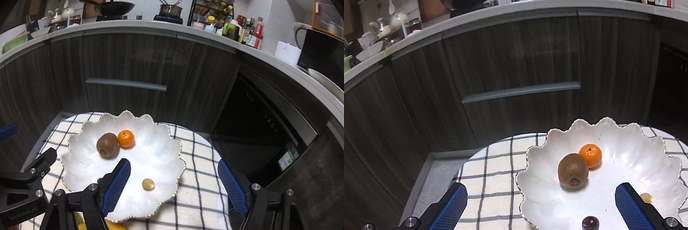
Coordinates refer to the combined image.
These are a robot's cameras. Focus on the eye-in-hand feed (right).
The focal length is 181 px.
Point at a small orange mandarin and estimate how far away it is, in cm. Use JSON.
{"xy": [590, 155], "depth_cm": 33.2}
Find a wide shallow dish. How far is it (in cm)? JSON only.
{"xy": [654, 159], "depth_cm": 30.0}
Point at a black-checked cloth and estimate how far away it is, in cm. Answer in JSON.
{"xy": [496, 168], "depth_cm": 38.8}
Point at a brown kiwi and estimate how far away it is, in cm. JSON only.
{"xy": [572, 171], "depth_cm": 29.4}
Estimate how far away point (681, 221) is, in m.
0.223
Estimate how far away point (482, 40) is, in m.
0.661
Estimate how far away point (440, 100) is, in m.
0.819
